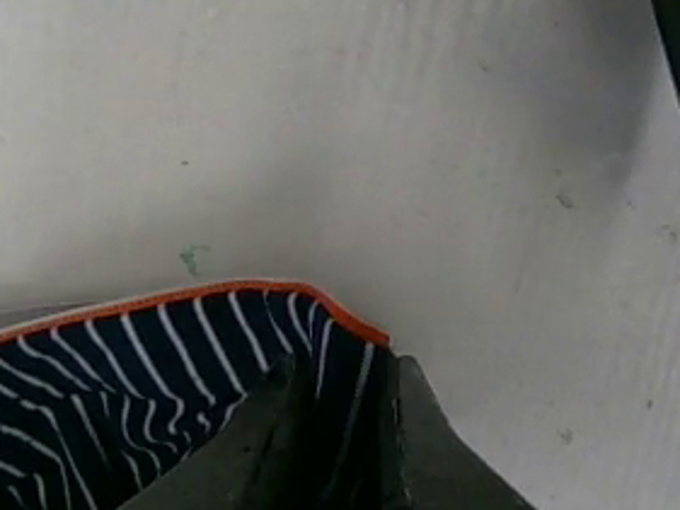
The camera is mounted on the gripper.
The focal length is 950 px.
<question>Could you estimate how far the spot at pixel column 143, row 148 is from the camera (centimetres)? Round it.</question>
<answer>The depth is 18 centimetres.</answer>
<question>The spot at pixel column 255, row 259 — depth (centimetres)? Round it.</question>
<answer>Somewhere near 18 centimetres.</answer>
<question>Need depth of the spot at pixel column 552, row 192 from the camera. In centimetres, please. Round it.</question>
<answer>17 centimetres.</answer>
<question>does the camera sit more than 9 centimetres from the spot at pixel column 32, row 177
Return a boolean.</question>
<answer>true</answer>
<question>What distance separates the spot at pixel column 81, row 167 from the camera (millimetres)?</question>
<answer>180 millimetres.</answer>
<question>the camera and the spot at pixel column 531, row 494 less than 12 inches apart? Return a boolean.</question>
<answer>true</answer>
